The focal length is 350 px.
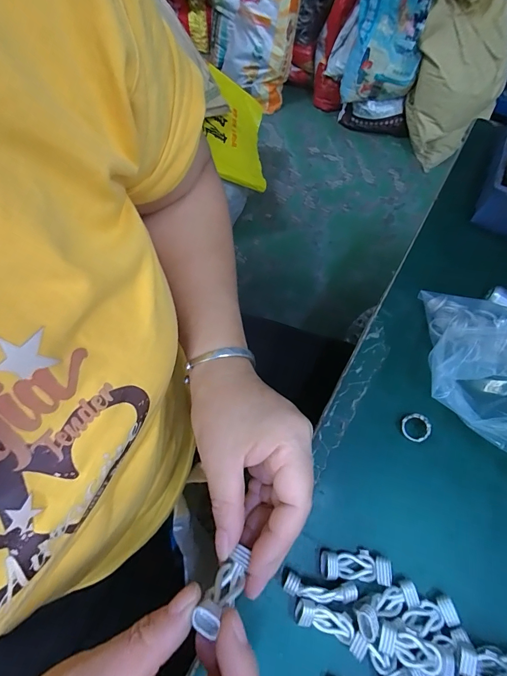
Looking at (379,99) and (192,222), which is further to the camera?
(379,99)

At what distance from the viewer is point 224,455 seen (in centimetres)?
20.6

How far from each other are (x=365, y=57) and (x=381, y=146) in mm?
337

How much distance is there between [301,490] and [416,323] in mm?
202

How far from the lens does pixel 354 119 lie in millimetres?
1465

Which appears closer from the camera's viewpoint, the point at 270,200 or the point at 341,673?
the point at 341,673

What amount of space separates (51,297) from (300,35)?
7.144 ft

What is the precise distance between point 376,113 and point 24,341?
1675 millimetres

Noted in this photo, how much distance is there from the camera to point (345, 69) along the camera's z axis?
1399 millimetres

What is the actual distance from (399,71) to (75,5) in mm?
1518

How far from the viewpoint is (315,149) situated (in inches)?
58.17

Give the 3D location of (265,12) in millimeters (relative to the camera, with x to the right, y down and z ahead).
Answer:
(55, -1498, 1473)

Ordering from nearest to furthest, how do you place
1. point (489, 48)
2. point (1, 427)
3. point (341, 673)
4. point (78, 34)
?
point (78, 34) < point (1, 427) < point (341, 673) < point (489, 48)

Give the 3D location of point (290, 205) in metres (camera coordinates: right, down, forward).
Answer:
(0.148, -0.532, 1.340)

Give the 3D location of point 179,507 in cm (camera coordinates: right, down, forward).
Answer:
(-8.9, 20.2, 44.1)

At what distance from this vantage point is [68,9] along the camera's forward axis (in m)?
0.111

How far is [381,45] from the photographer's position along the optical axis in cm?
122.3

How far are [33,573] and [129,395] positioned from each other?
0.090m

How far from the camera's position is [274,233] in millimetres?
1302

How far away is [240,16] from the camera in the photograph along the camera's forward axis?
5.333 ft

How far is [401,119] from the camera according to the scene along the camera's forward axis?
134.3 cm

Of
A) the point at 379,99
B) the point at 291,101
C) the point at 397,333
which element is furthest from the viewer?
the point at 291,101

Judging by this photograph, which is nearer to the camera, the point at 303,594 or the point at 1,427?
the point at 1,427
